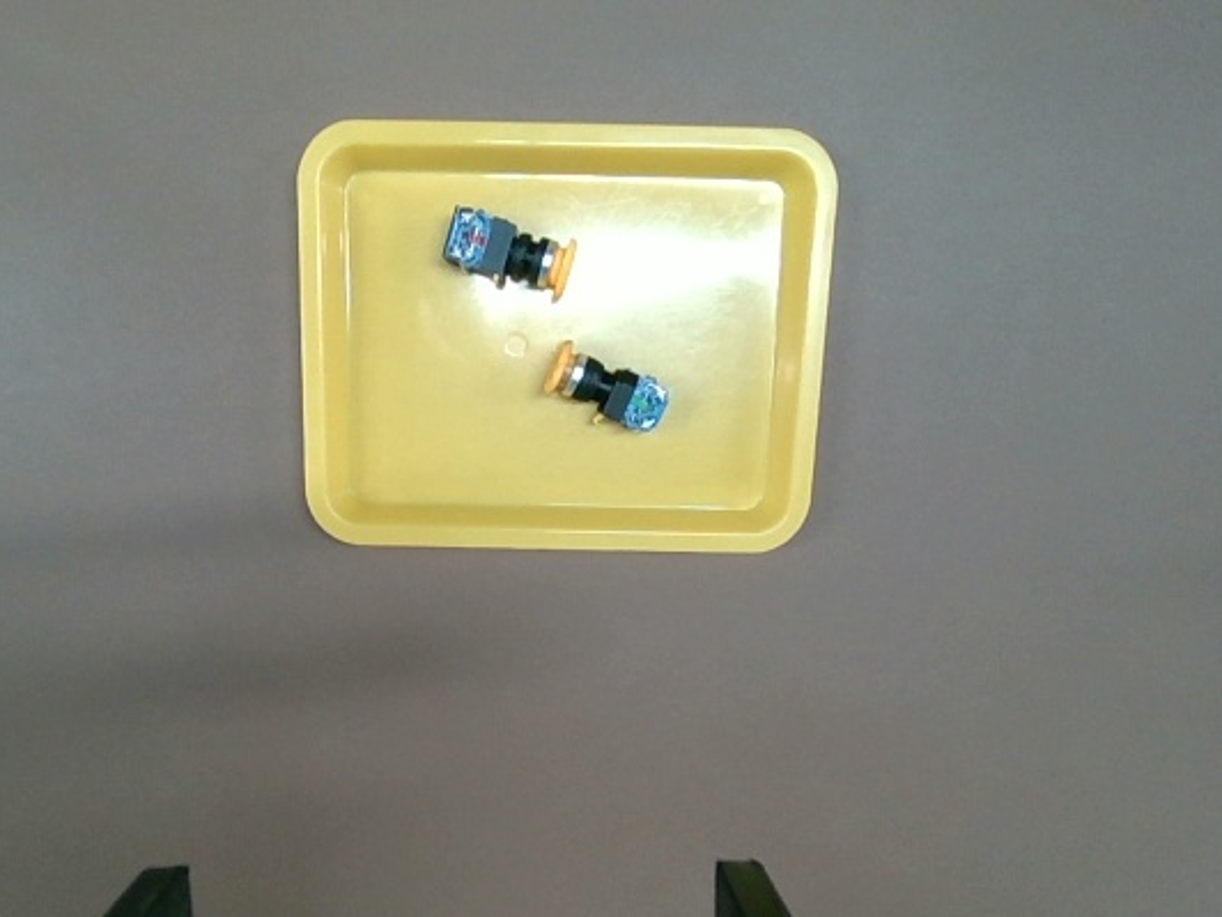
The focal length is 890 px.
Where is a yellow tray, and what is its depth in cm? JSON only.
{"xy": [439, 442], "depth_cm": 60.5}
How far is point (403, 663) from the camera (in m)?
0.638
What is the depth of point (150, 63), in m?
0.555
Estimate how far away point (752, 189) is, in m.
0.566
